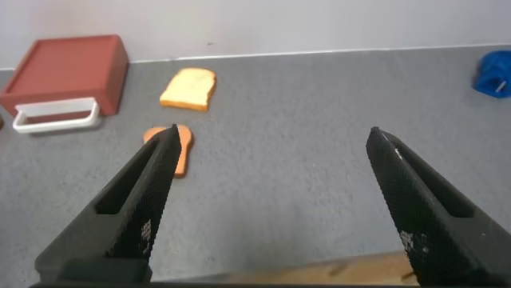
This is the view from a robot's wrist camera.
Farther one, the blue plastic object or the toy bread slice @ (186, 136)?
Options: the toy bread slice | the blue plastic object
the blue plastic object
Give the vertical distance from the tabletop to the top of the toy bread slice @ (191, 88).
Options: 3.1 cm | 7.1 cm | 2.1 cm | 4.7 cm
2.1 cm
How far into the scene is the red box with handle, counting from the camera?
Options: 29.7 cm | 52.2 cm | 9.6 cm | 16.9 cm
52.2 cm
